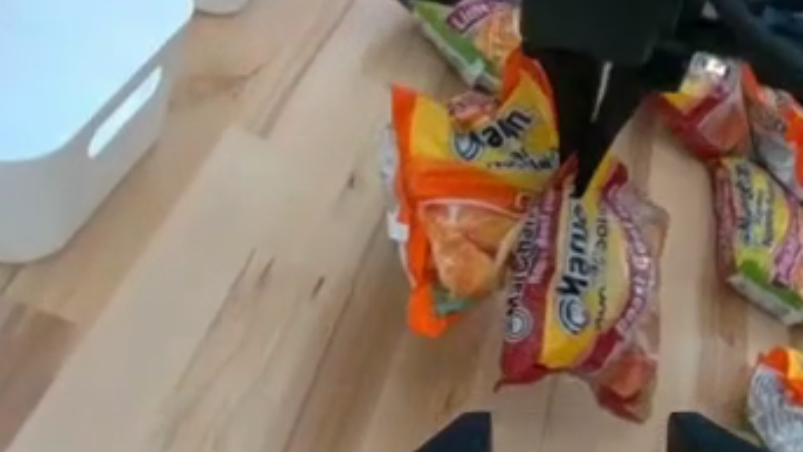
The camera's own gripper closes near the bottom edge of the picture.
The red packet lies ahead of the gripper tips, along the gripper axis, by 9in.
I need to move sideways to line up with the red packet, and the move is 1in right.
